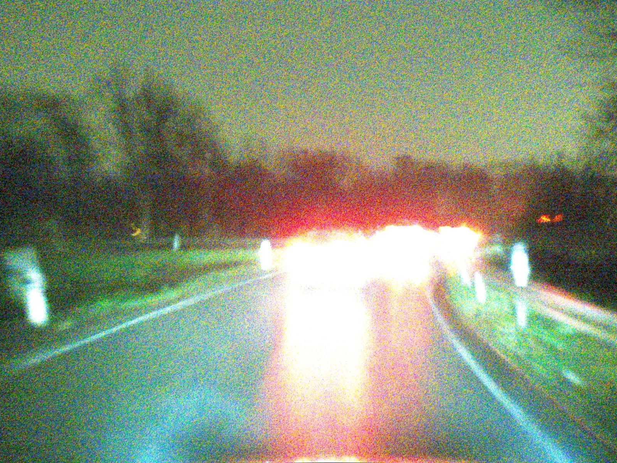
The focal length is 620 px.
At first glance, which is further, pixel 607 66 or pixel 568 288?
pixel 568 288

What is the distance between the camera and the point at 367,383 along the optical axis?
6540mm

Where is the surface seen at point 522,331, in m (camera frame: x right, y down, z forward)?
(3.20, 1.43, 9.20)

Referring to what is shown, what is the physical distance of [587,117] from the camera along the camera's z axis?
12.8m

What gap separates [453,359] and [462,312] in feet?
13.4

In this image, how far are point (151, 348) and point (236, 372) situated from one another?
1644mm

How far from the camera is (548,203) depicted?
882 inches

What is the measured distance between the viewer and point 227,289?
1605 centimetres

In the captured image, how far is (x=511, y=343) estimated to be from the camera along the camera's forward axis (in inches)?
328

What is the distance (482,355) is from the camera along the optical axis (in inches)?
308

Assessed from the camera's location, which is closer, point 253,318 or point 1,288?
point 253,318

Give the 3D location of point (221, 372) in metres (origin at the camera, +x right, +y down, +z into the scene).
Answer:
(-0.94, 1.44, 6.74)

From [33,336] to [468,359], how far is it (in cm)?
601

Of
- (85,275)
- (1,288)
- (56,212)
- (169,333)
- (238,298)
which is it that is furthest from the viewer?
(56,212)

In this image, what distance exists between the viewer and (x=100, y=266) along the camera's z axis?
2795cm

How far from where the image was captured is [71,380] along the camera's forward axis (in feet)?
20.9

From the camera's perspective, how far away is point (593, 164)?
76.8 ft

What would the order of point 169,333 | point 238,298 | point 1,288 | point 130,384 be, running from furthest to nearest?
point 1,288
point 238,298
point 169,333
point 130,384

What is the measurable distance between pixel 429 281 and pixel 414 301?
6323mm

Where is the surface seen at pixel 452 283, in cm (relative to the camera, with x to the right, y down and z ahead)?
(407, 139, 1739)

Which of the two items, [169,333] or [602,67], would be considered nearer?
[169,333]

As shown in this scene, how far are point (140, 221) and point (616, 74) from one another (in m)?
48.6

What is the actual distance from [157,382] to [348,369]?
81.5 inches
